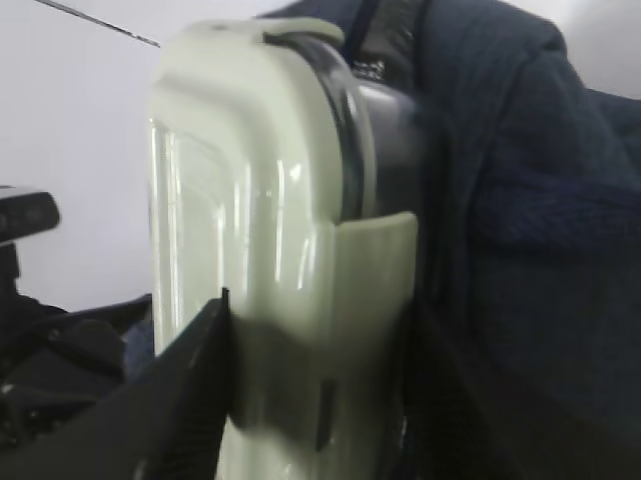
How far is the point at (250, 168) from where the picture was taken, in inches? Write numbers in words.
four inches

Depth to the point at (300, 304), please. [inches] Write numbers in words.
four inches

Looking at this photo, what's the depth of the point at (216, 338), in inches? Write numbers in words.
four inches

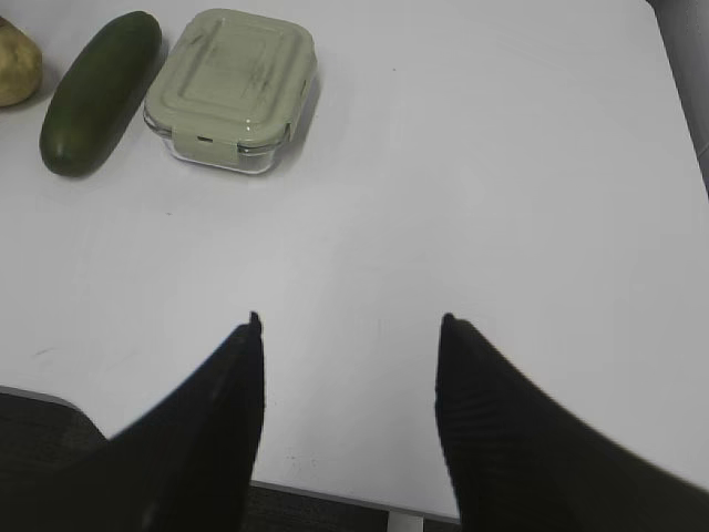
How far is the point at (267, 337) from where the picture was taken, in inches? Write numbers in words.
fourteen inches

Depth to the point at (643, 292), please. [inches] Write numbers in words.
sixteen inches

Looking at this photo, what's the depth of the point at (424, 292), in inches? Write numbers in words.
fifteen inches

